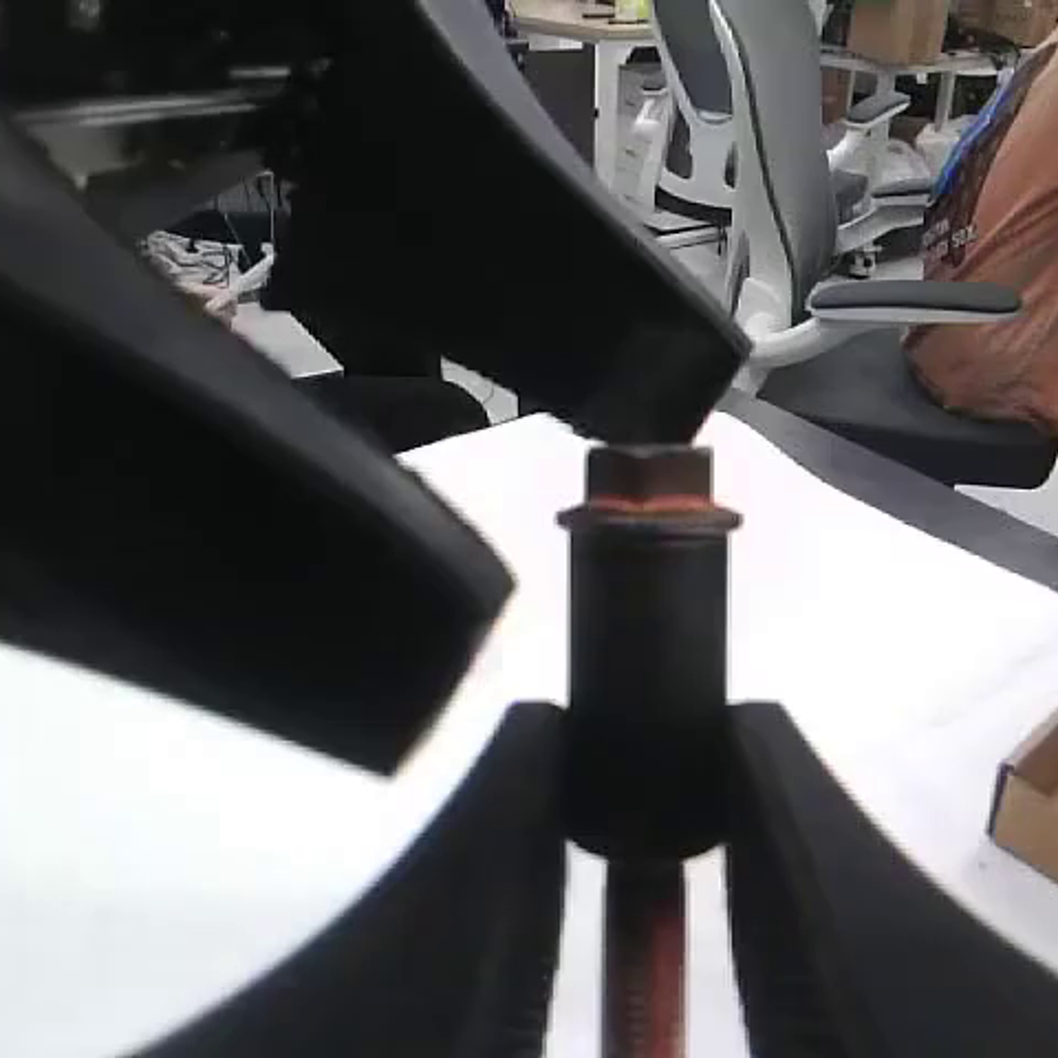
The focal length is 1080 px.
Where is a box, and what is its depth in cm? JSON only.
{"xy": [891, 31], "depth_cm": 316.0}
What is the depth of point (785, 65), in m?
1.576
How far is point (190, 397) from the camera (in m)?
0.077
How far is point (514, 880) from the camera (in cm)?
8.2
